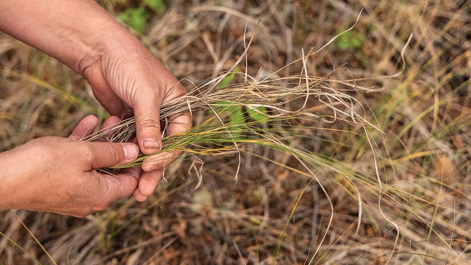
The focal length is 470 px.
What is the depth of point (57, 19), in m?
0.515
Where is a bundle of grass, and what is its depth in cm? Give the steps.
Location: (260, 123)
Edges: (85, 139), (368, 118)
Apparent size = sqrt((368 - 85)^2 + (139 - 118)^2) = 284 px
Actual size: about 30.0 cm
Depth = focal length * actual size / apparent size = 470 * 30.0 / 284 = 49.6 cm
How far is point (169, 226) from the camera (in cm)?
61.1
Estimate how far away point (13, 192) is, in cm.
42.0
